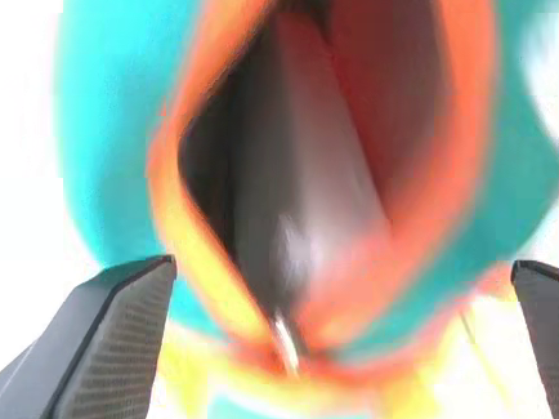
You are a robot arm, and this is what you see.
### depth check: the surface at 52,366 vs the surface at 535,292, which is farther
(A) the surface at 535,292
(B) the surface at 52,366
(A) the surface at 535,292

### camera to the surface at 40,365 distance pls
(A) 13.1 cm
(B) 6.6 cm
(B) 6.6 cm

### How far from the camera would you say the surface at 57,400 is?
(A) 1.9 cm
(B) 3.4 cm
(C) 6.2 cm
(C) 6.2 cm

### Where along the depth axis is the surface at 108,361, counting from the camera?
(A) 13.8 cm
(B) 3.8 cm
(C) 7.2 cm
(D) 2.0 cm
(C) 7.2 cm

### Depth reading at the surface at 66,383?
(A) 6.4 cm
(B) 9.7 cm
(A) 6.4 cm

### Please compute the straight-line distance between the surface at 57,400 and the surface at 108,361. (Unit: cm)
1.1 cm

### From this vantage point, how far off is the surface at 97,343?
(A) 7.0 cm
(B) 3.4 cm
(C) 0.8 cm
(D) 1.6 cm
(A) 7.0 cm

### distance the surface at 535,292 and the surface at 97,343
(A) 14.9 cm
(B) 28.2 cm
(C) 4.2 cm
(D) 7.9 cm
(D) 7.9 cm

